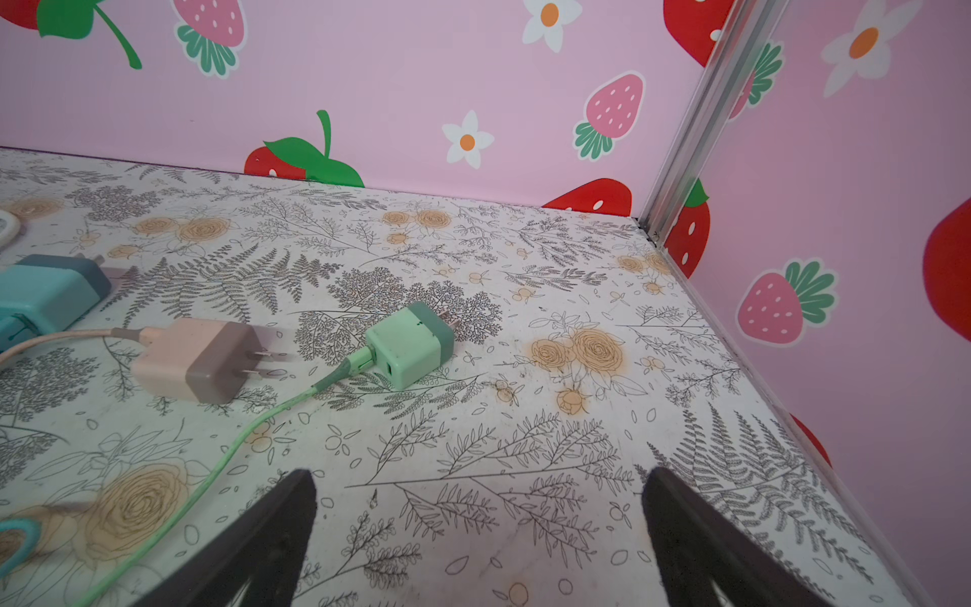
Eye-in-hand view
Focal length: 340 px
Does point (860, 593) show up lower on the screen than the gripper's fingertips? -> Yes.
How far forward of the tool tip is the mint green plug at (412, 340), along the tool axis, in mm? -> 122 mm.
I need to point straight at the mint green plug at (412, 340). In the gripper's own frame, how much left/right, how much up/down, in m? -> 0.045 m left and 0.033 m down.
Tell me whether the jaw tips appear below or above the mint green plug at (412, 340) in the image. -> Below.
